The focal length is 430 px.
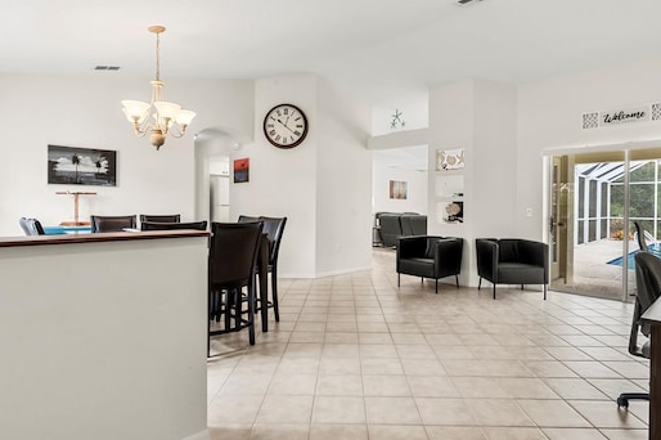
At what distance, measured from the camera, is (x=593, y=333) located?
3.85 m

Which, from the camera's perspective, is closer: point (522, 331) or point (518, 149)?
point (522, 331)

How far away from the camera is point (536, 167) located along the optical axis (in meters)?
6.00

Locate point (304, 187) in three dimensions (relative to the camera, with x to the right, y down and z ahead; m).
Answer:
(-0.40, -0.51, 6.62)

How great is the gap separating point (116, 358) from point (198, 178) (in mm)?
7590

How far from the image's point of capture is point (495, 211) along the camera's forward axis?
6024mm

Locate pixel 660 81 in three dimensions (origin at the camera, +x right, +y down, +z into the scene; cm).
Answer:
(375, -157, 486)

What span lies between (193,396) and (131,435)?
0.93ft

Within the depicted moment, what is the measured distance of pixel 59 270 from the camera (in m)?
1.57

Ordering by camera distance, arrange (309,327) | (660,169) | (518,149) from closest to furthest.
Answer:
(309,327)
(660,169)
(518,149)

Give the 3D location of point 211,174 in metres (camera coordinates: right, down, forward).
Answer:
(-2.67, -1.03, 9.66)

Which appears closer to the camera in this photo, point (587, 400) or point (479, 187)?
point (587, 400)

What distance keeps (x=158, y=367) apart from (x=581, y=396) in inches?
93.4

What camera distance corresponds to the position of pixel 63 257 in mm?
1582

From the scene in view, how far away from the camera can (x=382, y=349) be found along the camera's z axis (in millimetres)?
3393

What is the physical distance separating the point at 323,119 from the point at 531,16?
3325 mm

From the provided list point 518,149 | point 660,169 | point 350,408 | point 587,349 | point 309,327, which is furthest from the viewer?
point 518,149

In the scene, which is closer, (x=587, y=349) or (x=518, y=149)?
(x=587, y=349)

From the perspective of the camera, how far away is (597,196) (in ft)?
18.3

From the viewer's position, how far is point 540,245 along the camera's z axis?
541 cm

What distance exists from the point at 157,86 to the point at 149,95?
78.4 inches

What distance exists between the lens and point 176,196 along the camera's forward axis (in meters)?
6.51

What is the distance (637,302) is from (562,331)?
1746mm
